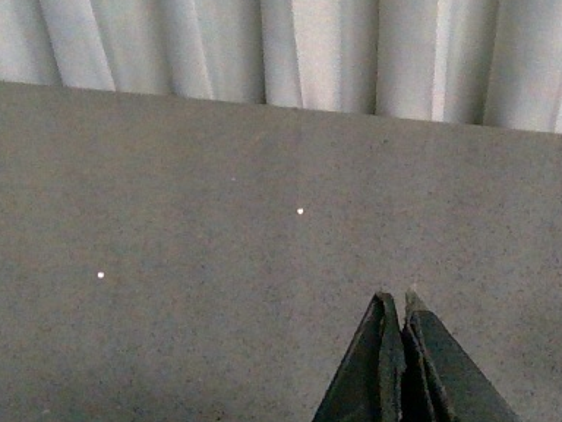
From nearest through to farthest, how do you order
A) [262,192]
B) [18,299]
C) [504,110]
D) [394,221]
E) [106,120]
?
[18,299] → [394,221] → [262,192] → [504,110] → [106,120]

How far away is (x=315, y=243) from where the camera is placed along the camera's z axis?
501 millimetres

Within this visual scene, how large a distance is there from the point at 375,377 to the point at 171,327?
37.0 cm

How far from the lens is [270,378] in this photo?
0.39 meters

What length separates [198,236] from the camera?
0.52 meters

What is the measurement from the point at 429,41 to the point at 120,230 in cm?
36.8

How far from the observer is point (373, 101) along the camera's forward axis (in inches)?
27.53

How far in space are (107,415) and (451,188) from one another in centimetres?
36.5

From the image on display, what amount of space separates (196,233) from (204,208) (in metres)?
0.04

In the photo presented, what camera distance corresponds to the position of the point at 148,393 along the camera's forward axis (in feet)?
1.26

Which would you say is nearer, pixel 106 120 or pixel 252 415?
pixel 252 415

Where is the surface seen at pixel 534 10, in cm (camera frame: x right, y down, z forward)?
(25.8, -20.3, 56.3)

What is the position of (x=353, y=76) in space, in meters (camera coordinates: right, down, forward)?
(0.086, -0.159, 0.684)

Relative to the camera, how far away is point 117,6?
0.69 m

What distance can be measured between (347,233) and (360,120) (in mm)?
229

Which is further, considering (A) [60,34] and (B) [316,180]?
(A) [60,34]

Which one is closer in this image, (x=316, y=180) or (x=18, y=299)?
(x=18, y=299)

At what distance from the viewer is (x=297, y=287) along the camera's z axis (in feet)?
1.50

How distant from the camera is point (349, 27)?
0.65 m

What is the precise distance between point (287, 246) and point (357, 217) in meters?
0.08

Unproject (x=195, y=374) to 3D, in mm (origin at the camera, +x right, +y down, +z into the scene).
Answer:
(-55, 106, 394)

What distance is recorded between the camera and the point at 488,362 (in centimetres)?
38.3

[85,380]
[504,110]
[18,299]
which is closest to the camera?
[85,380]
